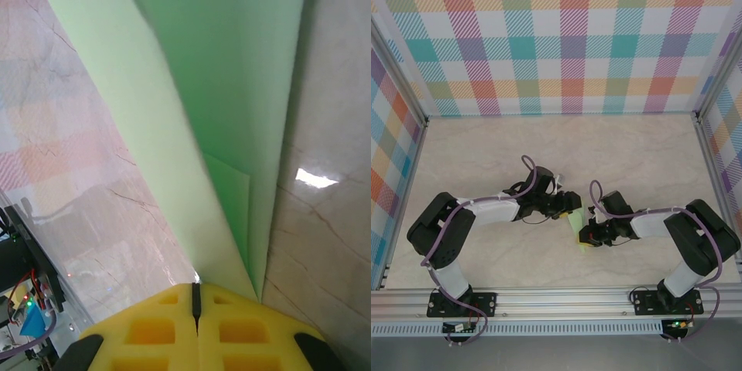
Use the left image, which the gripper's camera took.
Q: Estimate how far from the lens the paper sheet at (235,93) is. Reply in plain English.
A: Around 5.7 centimeters.
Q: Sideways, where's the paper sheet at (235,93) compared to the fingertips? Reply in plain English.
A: It comes to 0.7 centimeters to the right.
